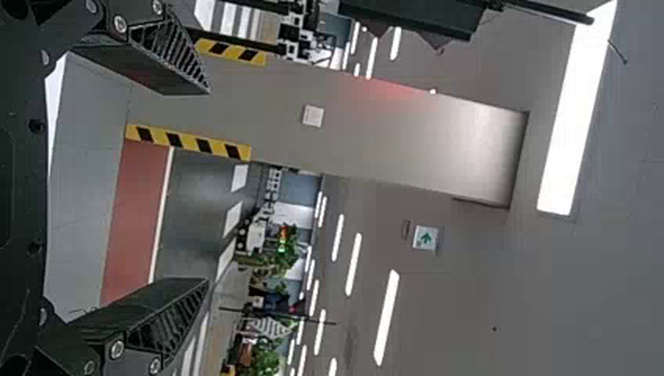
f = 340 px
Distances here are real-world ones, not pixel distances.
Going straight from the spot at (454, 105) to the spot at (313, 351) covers 6.0 meters.
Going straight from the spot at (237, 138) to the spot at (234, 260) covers 5.0 meters.
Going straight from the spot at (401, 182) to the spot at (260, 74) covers 1.2 meters.
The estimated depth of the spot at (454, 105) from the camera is 2.3 meters.
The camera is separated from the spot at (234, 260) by 6.6 meters.
